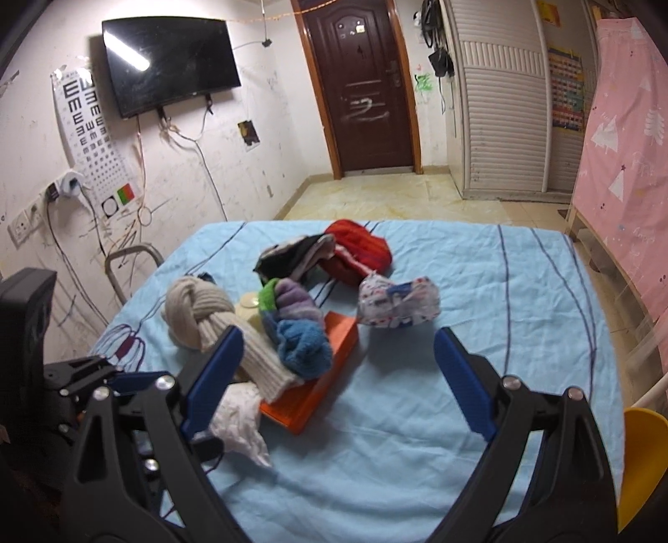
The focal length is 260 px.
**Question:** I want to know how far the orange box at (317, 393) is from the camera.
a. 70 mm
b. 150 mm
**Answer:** b.

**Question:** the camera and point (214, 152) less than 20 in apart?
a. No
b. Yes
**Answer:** a.

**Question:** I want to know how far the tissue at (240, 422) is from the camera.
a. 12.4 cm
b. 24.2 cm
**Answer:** a.

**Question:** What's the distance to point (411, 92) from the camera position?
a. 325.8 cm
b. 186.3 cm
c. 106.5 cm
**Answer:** b.

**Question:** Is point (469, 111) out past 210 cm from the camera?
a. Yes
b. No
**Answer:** b.

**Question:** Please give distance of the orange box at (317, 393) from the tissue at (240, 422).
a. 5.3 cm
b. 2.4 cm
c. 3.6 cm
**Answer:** a.

